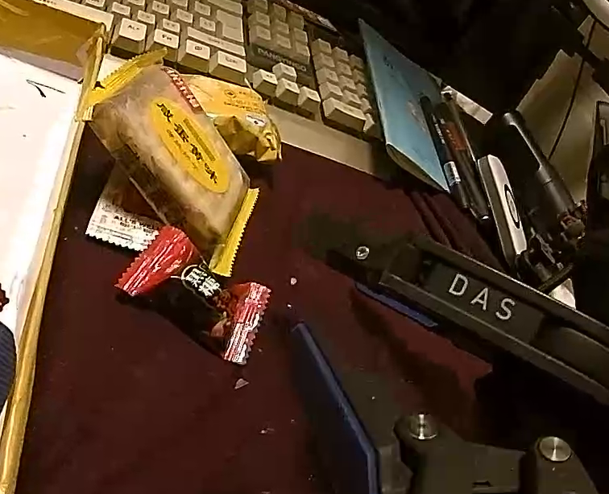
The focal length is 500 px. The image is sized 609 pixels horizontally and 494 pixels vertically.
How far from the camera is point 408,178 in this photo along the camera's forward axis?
41.0cm

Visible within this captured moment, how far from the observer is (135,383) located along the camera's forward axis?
0.565 feet

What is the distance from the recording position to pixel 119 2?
0.997 feet

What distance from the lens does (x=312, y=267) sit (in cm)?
27.5

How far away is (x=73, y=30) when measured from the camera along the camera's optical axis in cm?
24.2

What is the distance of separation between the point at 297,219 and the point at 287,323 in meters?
0.078

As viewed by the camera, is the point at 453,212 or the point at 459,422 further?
the point at 453,212

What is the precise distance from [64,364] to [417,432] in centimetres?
13.0

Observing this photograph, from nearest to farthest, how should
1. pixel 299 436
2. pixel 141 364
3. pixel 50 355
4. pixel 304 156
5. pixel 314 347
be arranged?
pixel 314 347 < pixel 50 355 < pixel 141 364 < pixel 299 436 < pixel 304 156

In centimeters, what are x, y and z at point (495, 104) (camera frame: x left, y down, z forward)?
(-24.2, -16.2, 56.0)

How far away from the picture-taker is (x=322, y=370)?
0.102m

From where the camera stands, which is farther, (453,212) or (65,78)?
(453,212)

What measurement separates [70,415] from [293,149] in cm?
24.4

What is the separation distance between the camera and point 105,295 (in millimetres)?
188

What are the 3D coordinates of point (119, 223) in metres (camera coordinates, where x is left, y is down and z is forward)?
(0.082, -0.010, 0.209)

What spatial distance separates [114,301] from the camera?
7.45 inches

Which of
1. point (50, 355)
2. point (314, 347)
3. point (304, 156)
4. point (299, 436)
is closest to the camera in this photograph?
point (314, 347)

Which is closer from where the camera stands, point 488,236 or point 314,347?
point 314,347

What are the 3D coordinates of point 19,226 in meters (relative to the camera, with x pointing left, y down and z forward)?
(0.116, -0.007, 0.180)

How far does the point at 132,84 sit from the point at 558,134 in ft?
1.490

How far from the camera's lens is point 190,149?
0.224 meters

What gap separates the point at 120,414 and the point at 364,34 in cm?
40.1

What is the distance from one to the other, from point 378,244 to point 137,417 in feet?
0.347
